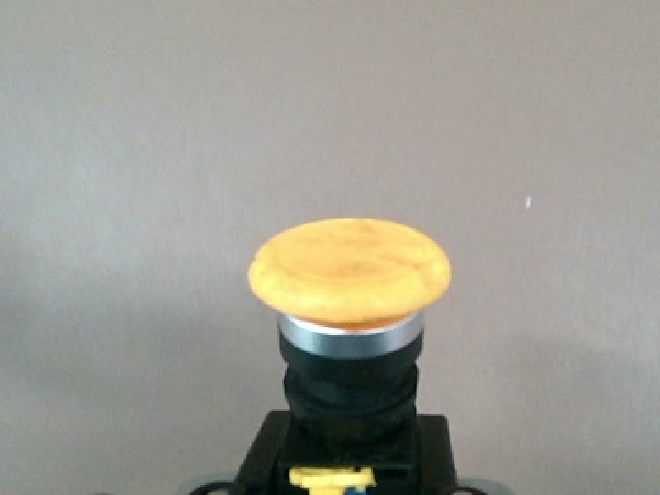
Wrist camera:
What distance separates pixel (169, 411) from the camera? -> About 10.8 in from the camera.
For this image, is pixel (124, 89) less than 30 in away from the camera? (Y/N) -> Y.
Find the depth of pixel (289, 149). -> Roughly 11.0 in.
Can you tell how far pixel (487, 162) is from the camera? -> Close to 10.3 in.
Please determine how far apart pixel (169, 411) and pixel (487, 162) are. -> Around 6.6 in.
